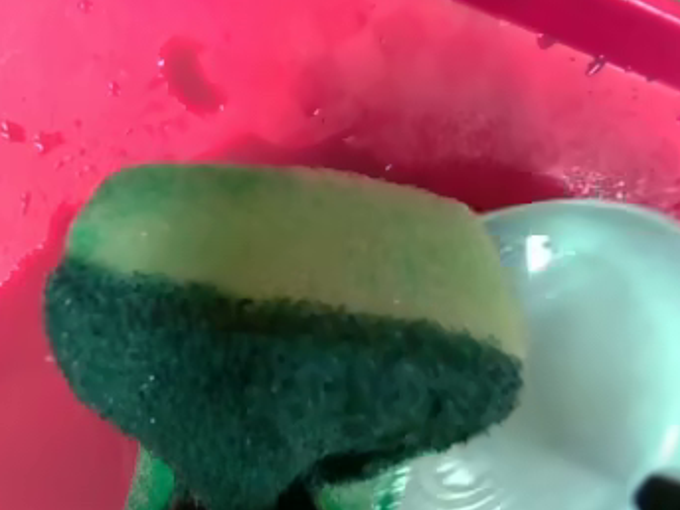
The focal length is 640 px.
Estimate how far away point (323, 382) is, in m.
0.07
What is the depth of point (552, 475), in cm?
22.0
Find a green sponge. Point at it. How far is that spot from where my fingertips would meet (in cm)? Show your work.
Where the fingertips would meet: pixel (242, 503), depth ≈ 9.5 cm
Green sponge: pixel (283, 327), depth ≈ 7.0 cm
Forward = object depth − fingertip depth = 7.0 − 9.5 = -2.5 cm
Right of the fingertips ≈ 0.5 cm
Down from the fingertips ≈ -2.8 cm
Total distance = √(forward² + right² + down²) = √((-2.5)² + 0.5² + (-2.8)²) = 3.8 cm
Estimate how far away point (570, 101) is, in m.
0.17
